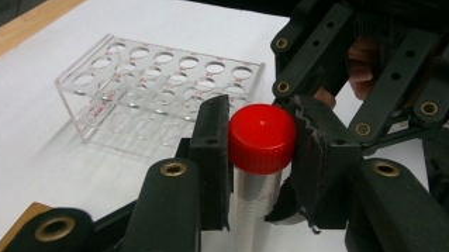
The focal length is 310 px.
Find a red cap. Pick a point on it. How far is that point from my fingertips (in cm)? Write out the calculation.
Where the fingertips would meet: pixel (258, 131), depth: about 11.4 cm
Red cap: pixel (262, 130), depth: about 8.8 cm
Forward = object depth - fingertip depth = 8.8 - 11.4 = -2.6 cm
Right of the fingertips: about -0.1 cm
Down from the fingertips: about -0.2 cm
Distance = sqrt(forward^2 + right^2 + down^2) = sqrt((-2.6)^2 + (-0.1)^2 + (-0.2)^2) = 2.6 cm
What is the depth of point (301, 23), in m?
0.139
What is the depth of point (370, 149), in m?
0.114
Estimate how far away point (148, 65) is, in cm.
26.2
